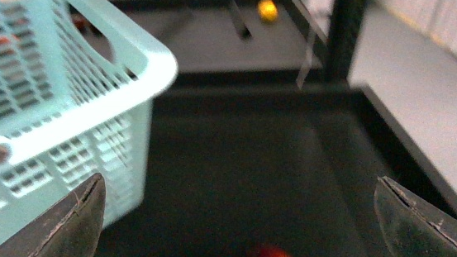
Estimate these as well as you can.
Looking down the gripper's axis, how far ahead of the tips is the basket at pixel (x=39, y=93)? 33.2 cm
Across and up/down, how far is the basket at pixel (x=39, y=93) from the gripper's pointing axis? 25.1 cm to the left, then 13.4 cm down
